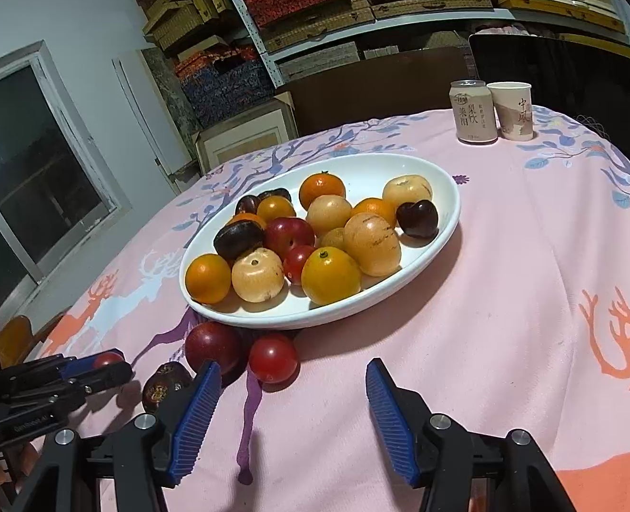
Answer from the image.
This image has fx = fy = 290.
<question>does the camera sit more than 20 cm from the paper cup near [512, 109]</question>
<answer>yes</answer>
<question>At what distance from the camera does the drink can near [474, 112] appear?</question>
<answer>approx. 32.9 cm</answer>
<question>How far away does pixel [354, 308] sit from the point where this was shot?</question>
<answer>approx. 15.3 cm</answer>
<question>depth from camera for the plum near [213, 346]</question>
<answer>approx. 16.4 cm</answer>
<question>Which has the larger depth value, pixel [115, 130] or pixel [504, 219]?</question>
<answer>pixel [115, 130]</answer>
